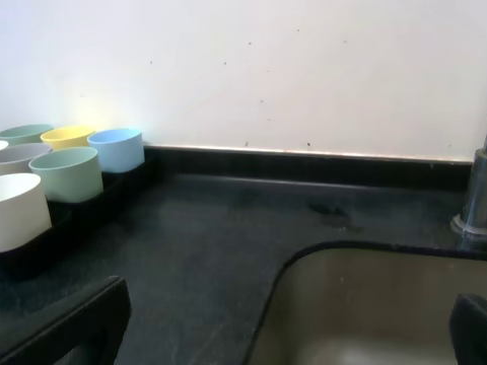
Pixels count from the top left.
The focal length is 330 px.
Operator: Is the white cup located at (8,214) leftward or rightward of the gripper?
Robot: left
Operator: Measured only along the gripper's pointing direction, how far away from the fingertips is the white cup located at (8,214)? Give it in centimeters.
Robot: I'd say 20.1 centimeters.
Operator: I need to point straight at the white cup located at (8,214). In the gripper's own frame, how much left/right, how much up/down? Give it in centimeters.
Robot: Go 28.4 centimeters to the left and 10.5 centimeters down.
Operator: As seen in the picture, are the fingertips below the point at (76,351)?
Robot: No.
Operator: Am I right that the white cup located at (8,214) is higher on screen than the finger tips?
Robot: Yes.
